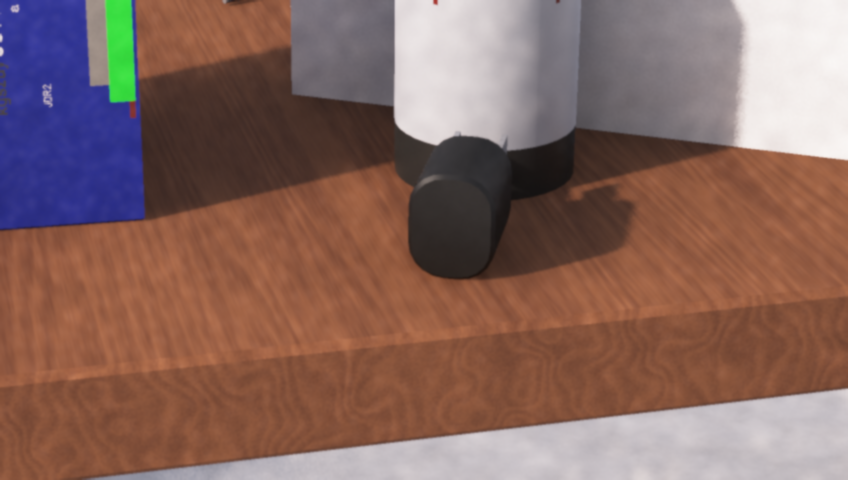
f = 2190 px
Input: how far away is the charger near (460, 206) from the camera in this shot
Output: From the lens, the charger near (460, 206) is about 54.7 centimetres away.
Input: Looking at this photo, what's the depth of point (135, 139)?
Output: The range from the camera to point (135, 139) is 57.8 centimetres.
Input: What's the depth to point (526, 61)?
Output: Relative to the camera, point (526, 61) sits at a depth of 58.9 centimetres.
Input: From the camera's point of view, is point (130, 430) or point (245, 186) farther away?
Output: Comparing point (245, 186) with point (130, 430), the object at greater depth is point (245, 186).
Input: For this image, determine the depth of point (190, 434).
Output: Along the camera's viewing axis, point (190, 434) is 52.2 centimetres out.
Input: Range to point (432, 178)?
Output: Point (432, 178) appears at a camera distance of 54.6 centimetres.
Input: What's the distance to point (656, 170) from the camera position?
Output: By my estimate, point (656, 170) is 62.6 centimetres from the camera.
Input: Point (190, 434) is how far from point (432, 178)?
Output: Point (190, 434) lies at a distance from point (432, 178) of about 8.8 centimetres.
